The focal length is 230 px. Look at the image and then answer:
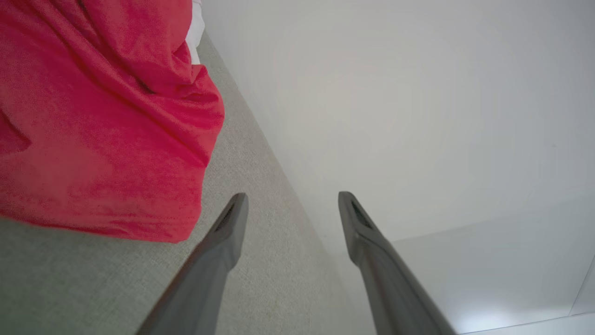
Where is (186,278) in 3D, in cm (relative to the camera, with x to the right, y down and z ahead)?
(-3.1, 3.3, 6.4)

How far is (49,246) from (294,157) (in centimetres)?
51.8

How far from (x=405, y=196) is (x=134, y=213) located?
2.160 feet

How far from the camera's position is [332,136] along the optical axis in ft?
1.870

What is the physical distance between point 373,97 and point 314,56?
0.157m

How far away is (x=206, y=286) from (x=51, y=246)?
0.391ft

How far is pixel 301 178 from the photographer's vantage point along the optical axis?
649mm

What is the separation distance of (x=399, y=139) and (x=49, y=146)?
1.918 ft

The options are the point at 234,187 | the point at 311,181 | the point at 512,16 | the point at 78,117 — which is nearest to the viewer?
the point at 78,117

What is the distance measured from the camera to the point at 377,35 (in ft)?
1.426

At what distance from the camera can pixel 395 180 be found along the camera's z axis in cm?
62.5

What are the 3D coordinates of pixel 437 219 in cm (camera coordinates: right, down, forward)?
(42.8, 17.6, 68.6)

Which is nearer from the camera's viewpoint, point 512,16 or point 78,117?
point 78,117

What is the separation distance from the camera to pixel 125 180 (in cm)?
14.5

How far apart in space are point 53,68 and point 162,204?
0.101m

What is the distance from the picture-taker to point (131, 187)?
0.148 metres

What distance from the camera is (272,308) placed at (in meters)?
0.264

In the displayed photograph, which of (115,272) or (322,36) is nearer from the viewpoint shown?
(115,272)

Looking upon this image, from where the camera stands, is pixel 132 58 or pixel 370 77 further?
pixel 370 77

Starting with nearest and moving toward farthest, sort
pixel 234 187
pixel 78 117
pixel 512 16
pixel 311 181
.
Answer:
pixel 78 117 < pixel 234 187 < pixel 512 16 < pixel 311 181

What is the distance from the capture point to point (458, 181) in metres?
0.607

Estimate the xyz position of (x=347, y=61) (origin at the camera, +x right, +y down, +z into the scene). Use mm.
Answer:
(105, -206, 471)

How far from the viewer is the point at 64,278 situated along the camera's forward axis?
118mm
